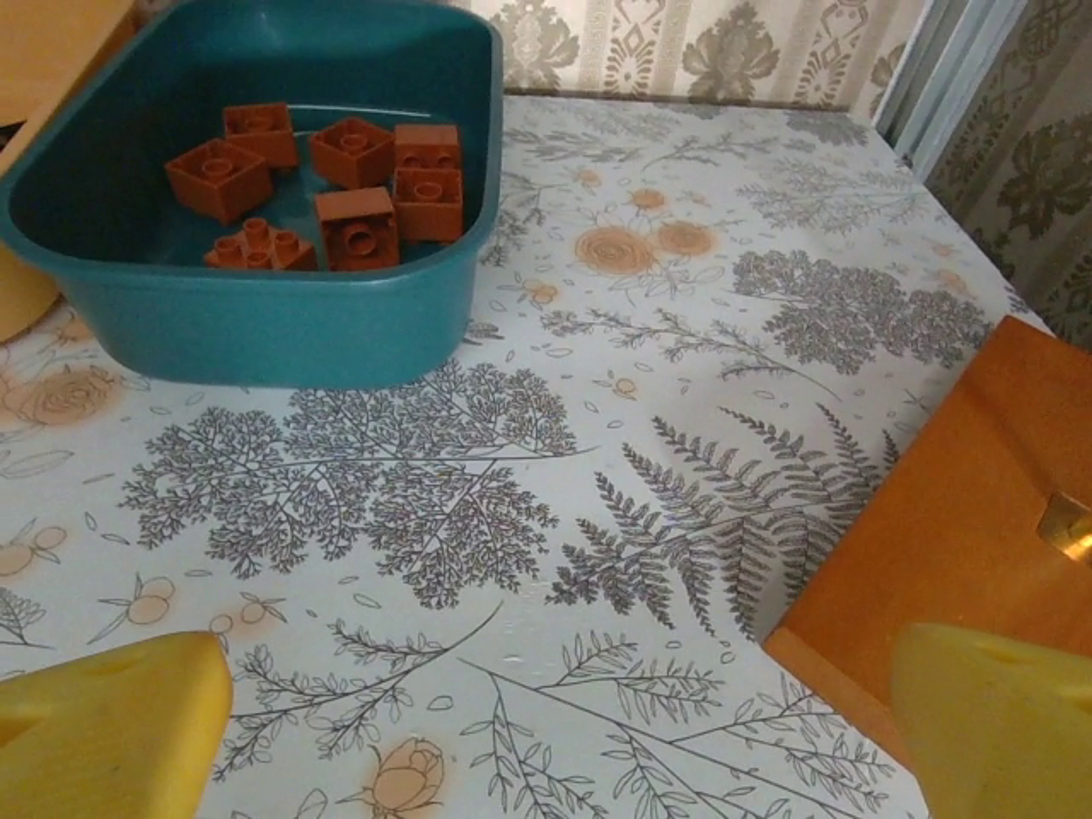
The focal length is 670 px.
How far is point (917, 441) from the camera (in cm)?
24.7
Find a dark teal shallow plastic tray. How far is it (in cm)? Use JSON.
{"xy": [92, 214], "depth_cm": 25.4}
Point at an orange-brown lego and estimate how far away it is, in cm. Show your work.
Pixel: (222, 180)
Edges: (179, 201), (265, 159)
Size in pixels = sqrt((265 - 179)^2 + (201 - 159)^2) = 96 px
True size ≈ 4.4 cm
Depth = focal length * true size / size in pixels = 670 * 4.4 / 96 = 30.7 cm
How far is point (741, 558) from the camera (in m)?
0.23
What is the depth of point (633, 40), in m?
0.44
